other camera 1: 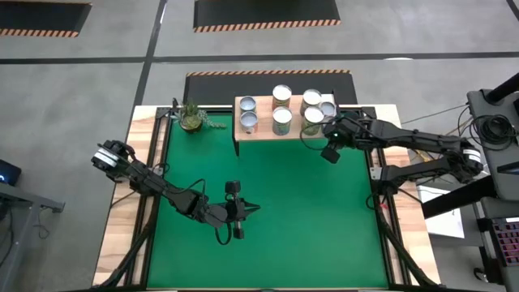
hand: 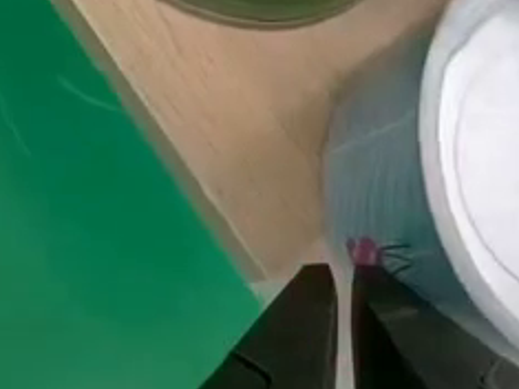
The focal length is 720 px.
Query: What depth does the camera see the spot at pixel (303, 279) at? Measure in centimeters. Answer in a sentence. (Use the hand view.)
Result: The camera depth at the spot at pixel (303, 279) is 10 centimeters.
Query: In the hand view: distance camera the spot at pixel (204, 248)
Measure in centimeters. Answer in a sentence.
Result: As far as I can tell, the spot at pixel (204, 248) is 26 centimeters from the camera.
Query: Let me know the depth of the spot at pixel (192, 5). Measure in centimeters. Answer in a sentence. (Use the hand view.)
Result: Relative to the camera, the spot at pixel (192, 5) sits at a depth of 12 centimeters.
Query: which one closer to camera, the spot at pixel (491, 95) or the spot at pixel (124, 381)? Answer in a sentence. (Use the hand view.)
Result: Between the spot at pixel (491, 95) and the spot at pixel (124, 381), the one that comes first in depth is the spot at pixel (491, 95).
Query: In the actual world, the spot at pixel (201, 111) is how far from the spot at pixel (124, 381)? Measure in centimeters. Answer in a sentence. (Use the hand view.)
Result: The spot at pixel (124, 381) lies at a distance from the spot at pixel (201, 111) of about 15 centimeters.
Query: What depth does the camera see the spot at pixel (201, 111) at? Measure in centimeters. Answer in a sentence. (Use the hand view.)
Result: The spot at pixel (201, 111) has a depth from the camera of 12 centimeters.
